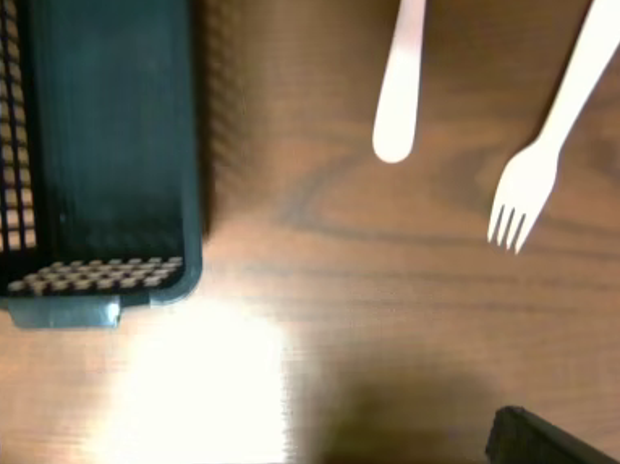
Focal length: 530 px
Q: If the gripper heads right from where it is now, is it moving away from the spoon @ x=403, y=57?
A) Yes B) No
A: B
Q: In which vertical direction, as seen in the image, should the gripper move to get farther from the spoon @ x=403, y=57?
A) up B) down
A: B
